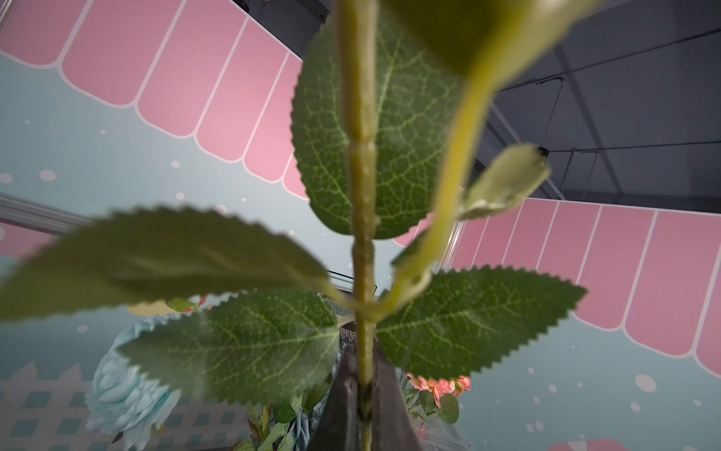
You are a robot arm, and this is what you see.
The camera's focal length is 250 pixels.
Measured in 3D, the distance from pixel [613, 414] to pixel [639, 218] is 439 mm.
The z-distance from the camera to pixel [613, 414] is 565 mm.
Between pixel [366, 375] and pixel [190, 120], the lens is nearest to pixel [366, 375].
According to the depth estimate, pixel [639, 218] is 634 mm from the camera.
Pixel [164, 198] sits 540 mm from the camera.
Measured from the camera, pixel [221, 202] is 602 mm away.
